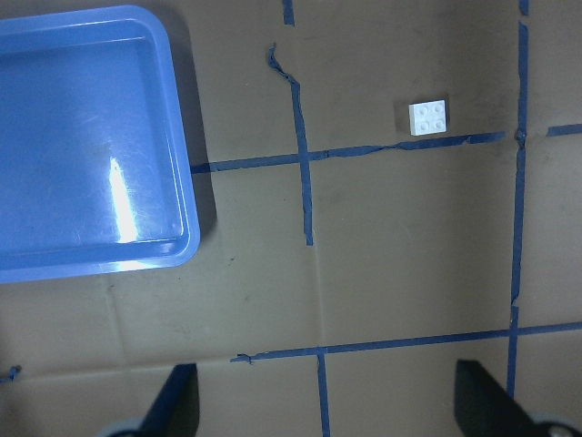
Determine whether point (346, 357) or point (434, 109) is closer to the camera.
The nearer one is point (434, 109).
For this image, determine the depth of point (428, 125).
It's roughly 43.5 cm from the lens.
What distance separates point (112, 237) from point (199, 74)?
20.9 cm
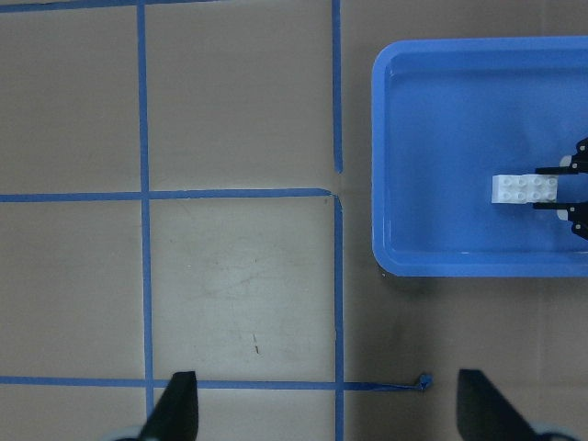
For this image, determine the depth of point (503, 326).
It's roughly 51.0 cm from the lens.
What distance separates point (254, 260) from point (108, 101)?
27.2 cm
